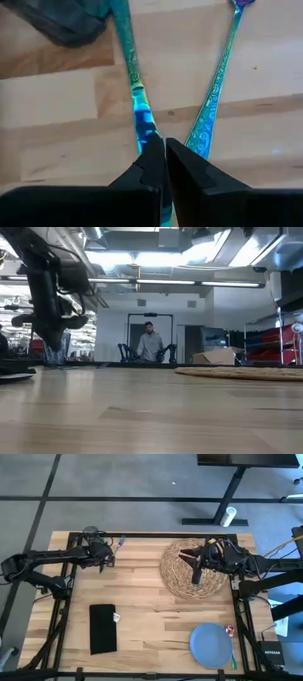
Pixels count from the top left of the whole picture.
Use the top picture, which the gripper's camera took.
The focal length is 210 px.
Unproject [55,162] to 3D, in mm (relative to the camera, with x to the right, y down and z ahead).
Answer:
(-77, 39, 159)

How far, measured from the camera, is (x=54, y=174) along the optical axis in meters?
0.157

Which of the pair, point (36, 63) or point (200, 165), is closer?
point (200, 165)

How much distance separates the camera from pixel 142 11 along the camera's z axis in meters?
0.176

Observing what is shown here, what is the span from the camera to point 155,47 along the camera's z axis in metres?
0.171

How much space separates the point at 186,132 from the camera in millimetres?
159

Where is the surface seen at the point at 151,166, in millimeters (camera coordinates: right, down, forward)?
(0, 19, 73)

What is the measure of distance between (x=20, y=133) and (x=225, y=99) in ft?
0.550

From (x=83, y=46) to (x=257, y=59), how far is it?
143 millimetres

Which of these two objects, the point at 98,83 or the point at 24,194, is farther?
the point at 98,83

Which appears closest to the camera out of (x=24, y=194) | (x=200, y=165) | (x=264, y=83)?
(x=24, y=194)

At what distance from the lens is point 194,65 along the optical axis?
0.167m

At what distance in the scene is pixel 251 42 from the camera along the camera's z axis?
0.168 meters

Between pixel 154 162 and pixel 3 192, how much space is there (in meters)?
0.150

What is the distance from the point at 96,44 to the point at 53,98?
59mm

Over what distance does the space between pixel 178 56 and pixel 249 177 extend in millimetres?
108

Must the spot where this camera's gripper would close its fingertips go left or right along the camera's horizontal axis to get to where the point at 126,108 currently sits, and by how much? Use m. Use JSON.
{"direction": "left", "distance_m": 0.025}

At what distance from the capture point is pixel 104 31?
0.174 meters

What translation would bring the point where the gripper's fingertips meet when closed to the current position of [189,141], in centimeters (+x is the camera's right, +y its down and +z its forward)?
(2.4, 0.2, 4.8)

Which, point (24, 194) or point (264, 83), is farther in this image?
point (264, 83)

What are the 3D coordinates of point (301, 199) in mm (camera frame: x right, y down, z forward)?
(25, 15, 35)

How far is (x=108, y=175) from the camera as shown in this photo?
0.513 ft

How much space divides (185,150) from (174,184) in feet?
0.060

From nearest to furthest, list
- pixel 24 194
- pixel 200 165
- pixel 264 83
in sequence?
1. pixel 24 194
2. pixel 200 165
3. pixel 264 83

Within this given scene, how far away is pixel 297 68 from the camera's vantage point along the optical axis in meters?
0.164

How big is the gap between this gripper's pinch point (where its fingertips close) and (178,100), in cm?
6.3

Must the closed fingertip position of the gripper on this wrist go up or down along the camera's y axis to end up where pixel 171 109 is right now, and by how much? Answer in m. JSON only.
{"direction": "up", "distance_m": 0.023}
